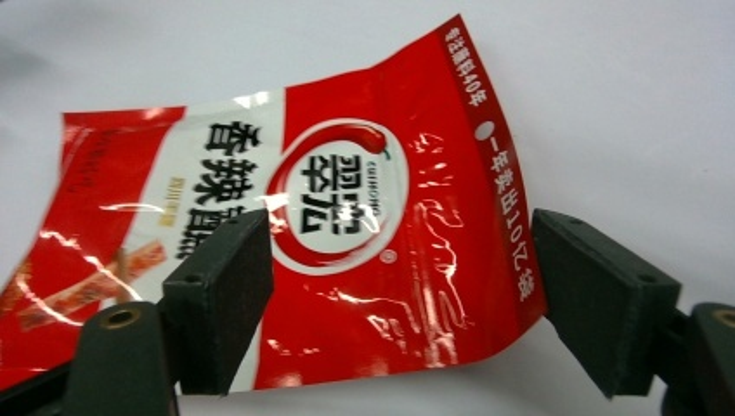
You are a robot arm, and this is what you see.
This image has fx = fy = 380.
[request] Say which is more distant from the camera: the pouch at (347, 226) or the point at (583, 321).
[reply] The pouch at (347, 226).
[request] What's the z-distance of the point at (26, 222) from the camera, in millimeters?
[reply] 191 millimeters.
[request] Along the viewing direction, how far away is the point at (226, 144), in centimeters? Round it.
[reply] 19 centimeters.
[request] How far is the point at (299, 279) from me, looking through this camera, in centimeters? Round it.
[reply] 14 centimeters.
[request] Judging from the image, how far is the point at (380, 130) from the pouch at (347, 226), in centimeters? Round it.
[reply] 5 centimeters.
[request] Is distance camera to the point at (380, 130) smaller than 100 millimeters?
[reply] No.
